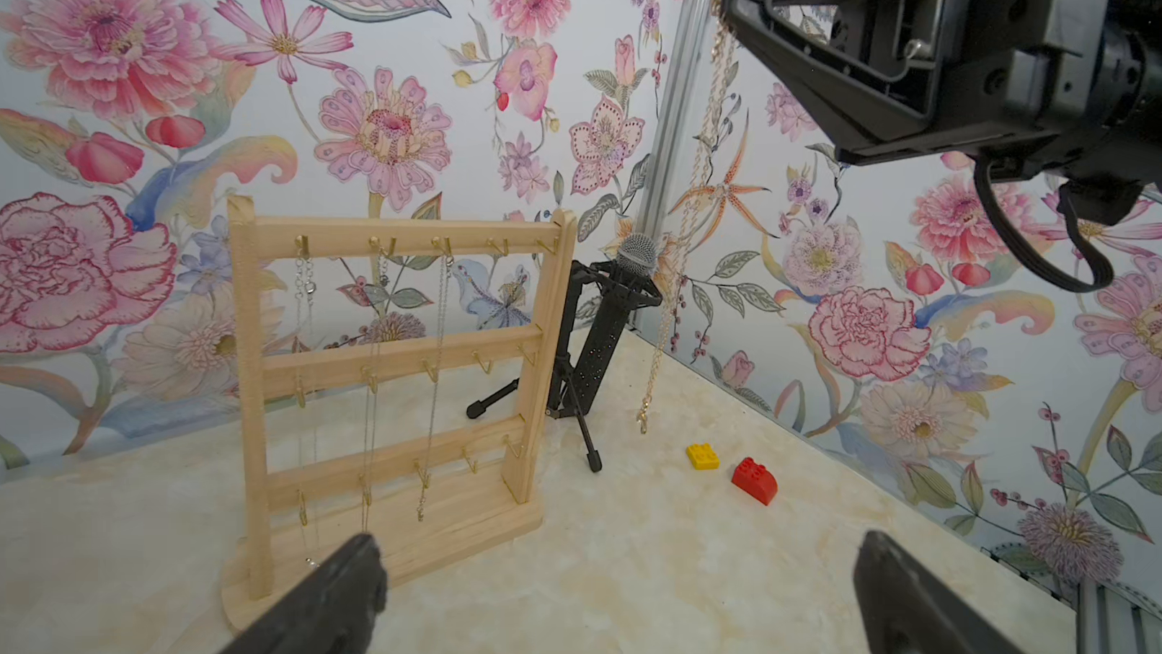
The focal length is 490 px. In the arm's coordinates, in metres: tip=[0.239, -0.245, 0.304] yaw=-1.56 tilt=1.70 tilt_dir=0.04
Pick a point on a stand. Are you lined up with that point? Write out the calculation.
Stand: pixel (481, 507)
Going straight down, the gripper lands: below the picture
Error right in the picture ≈ -0.078 m
Error up in the picture ≈ 0.301 m
Picture right, in the arm's axes = (cos(yaw), sin(yaw)) = (cos(-1.56), sin(-1.56)) = (0.011, -1.000)
Picture up, in the arm's axes = (-sin(yaw), cos(yaw)) = (1.000, 0.011)
Move = error right * picture right + error up * picture up = -0.078 * (0.011, -1.000) + 0.301 * (1.000, 0.011) = (0.300, 0.081) m
Goal = tip + move = (0.239, -0.245) + (0.300, 0.081) = (0.539, -0.164) m
Length of the move = sqrt(0.300^2 + 0.081^2) = 0.311 m
Lined up (within 0.02 m)? 0.311 >= 0.02, so no
